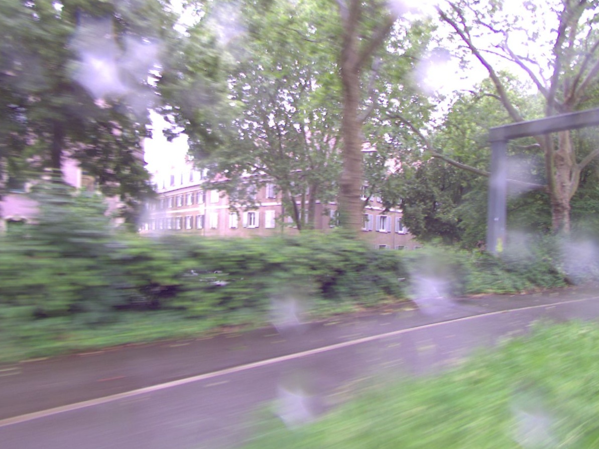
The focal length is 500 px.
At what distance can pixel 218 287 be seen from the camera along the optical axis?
735cm

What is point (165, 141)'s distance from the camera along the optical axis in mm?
17244

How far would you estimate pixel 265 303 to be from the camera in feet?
25.3

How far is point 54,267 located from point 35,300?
49 cm

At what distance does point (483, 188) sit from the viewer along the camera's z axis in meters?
23.1

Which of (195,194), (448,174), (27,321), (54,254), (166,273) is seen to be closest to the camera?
(27,321)

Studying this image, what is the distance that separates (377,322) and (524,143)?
1544 cm

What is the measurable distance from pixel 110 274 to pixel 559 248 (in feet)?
49.0

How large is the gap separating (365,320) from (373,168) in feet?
81.1

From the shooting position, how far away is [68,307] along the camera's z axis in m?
6.13

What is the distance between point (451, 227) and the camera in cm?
3551

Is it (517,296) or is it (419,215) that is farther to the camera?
(419,215)

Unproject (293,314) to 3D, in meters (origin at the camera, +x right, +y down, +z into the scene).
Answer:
(-0.10, 1.43, 8.13)

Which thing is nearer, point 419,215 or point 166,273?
point 166,273

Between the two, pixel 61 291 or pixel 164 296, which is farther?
pixel 164 296

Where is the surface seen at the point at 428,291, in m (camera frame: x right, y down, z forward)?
(2.78, 1.40, 10.82)

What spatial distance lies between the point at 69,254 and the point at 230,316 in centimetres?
244

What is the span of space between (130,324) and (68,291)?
0.85 metres

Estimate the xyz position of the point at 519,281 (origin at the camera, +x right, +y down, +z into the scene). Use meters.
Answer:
(6.07, 1.53, 13.96)

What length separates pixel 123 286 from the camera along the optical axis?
692 centimetres

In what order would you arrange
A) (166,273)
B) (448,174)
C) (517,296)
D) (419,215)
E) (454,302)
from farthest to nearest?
(448,174) → (419,215) → (517,296) → (454,302) → (166,273)

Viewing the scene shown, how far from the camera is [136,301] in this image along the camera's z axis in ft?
23.8

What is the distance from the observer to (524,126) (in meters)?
14.4
